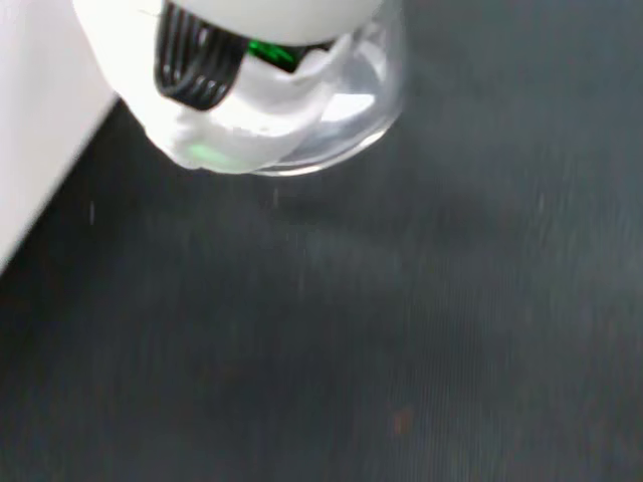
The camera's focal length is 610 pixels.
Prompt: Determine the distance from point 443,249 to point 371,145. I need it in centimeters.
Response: about 4.1 centimeters

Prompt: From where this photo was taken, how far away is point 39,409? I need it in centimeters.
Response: about 12.8 centimeters

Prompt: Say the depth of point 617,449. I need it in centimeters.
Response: about 12.2 centimeters

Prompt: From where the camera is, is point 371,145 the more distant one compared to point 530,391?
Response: yes

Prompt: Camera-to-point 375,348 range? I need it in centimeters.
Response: about 13.5 centimeters

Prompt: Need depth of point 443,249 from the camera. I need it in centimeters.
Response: about 15.2 centimeters

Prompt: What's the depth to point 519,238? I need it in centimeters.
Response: about 15.4 centimeters

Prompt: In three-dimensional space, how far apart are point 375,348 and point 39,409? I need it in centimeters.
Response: about 7.1 centimeters

